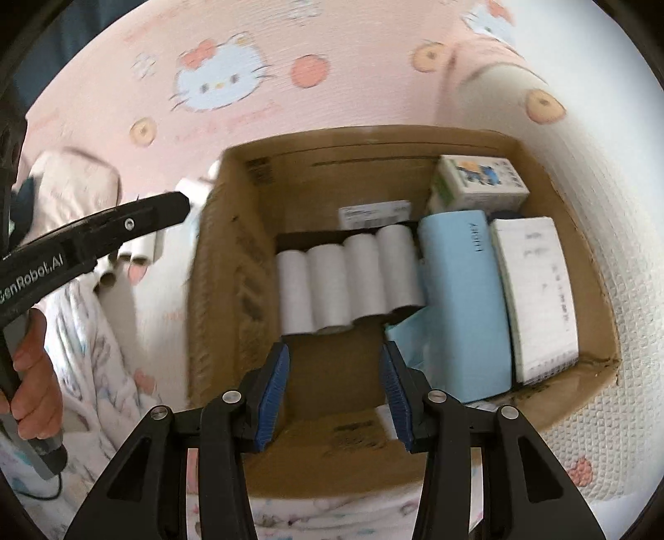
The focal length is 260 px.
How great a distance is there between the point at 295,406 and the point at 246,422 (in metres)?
0.225

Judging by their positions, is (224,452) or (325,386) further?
(325,386)

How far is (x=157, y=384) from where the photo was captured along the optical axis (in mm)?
272

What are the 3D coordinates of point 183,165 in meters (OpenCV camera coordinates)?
(-0.312, -0.235, 0.429)

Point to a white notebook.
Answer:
(539,290)

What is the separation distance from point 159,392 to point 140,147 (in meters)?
0.471

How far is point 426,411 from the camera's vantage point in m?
0.071

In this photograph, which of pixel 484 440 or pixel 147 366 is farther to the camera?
pixel 147 366

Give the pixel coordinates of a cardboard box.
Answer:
[232, 265]

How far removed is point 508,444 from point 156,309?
414 mm

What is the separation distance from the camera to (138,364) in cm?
28.0

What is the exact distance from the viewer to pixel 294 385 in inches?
10.85

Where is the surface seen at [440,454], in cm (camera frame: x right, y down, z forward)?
(2.9, 4.7, 5.0)

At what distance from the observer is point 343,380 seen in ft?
0.903

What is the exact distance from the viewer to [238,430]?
0.208ft

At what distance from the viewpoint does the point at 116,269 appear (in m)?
0.338

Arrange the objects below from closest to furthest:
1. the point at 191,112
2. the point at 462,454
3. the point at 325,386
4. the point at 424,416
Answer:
the point at 462,454
the point at 424,416
the point at 325,386
the point at 191,112

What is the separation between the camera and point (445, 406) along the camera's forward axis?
0.226 ft

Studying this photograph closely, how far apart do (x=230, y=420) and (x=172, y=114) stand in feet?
1.894
